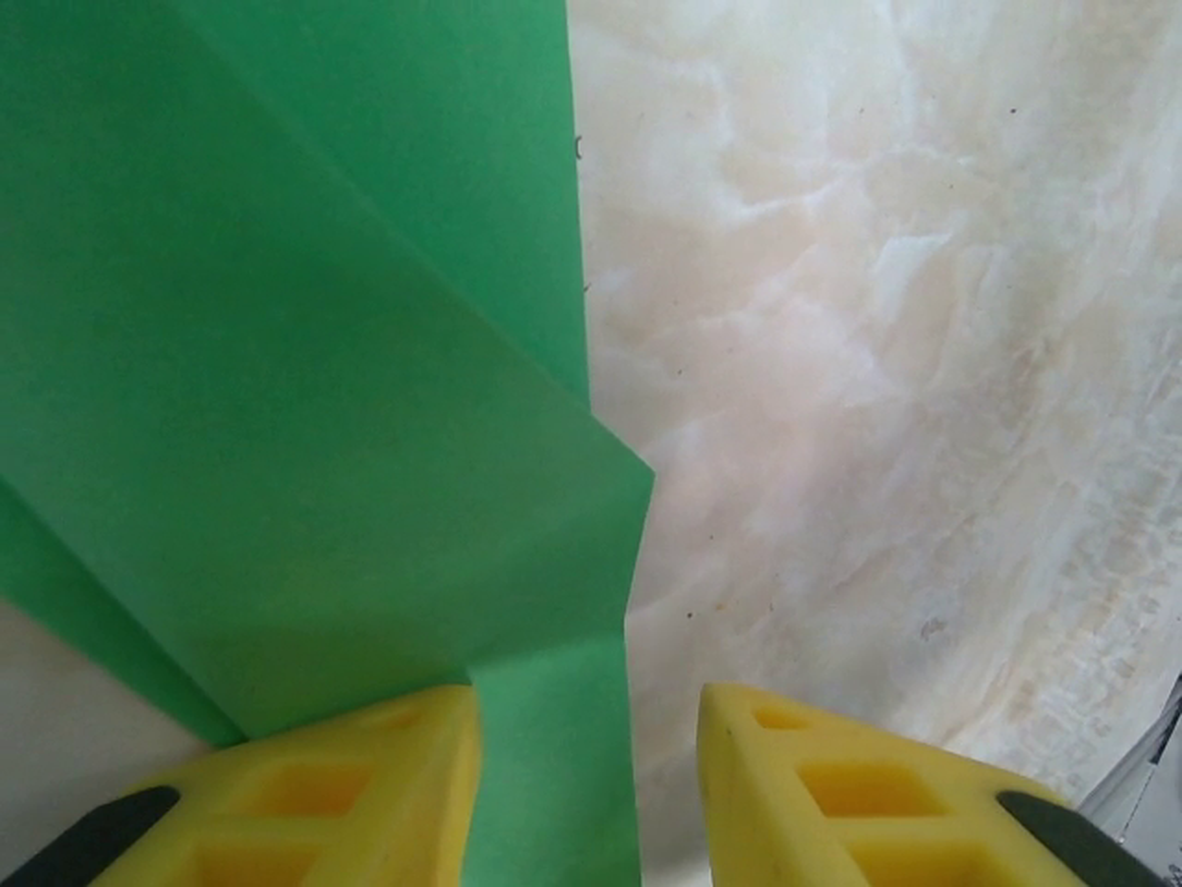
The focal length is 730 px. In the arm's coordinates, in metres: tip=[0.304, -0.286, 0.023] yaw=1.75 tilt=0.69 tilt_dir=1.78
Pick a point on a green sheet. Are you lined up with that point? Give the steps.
Green sheet: pixel (314, 472)
Where the gripper would land, going straight down: (559, 691)
Error right in the picture: about -0.027 m
Error up in the picture: about 0.040 m
Picture right, in the arm's axes = (cos(yaw), sin(yaw)) = (cos(1.75), sin(1.75)) = (-0.178, 0.984)
Picture up, in the arm's axes = (-sin(yaw), cos(yaw)) = (-0.984, -0.178)
Move = error right * picture right + error up * picture up = -0.027 * (-0.178, 0.984) + 0.040 * (-0.984, -0.178) = (-0.035, -0.034) m
Target = tip + move = (0.304, -0.286) + (-0.035, -0.034) = (0.269, -0.320) m
Length of the move = sqrt((-0.035)^2 + (-0.034)^2) = 0.049 m
Lined up (within 0.02 m)? 0.049 >= 0.02, so no
